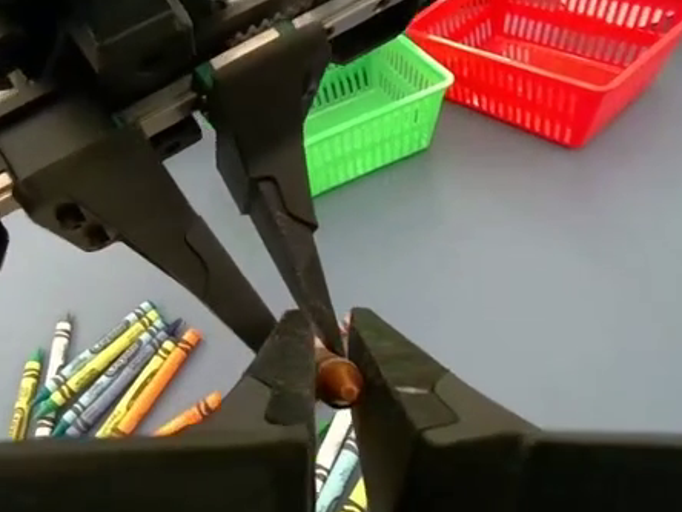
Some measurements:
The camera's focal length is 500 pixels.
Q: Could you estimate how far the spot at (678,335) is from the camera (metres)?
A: 0.262
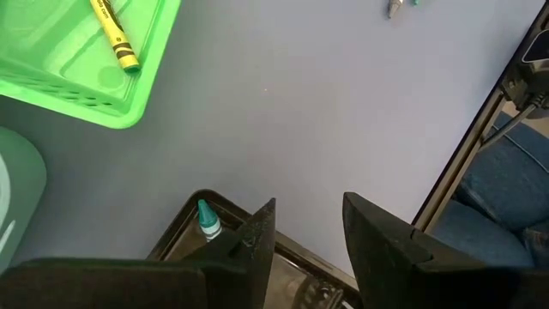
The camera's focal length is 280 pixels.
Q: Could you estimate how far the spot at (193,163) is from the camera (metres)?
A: 0.168
